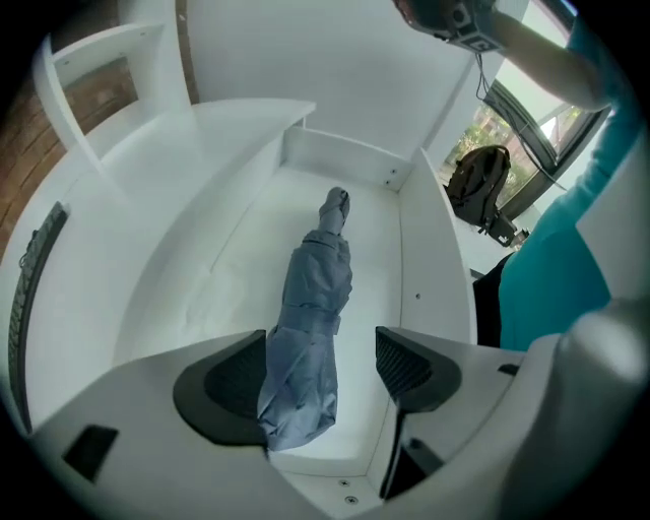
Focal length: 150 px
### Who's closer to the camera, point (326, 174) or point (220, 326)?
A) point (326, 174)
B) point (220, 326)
B) point (220, 326)

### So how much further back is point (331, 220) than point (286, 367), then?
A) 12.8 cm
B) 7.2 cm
B) 7.2 cm

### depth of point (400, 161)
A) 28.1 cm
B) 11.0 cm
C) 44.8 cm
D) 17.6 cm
A) 28.1 cm

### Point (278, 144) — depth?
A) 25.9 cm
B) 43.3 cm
A) 25.9 cm

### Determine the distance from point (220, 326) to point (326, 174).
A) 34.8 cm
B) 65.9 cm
A) 34.8 cm

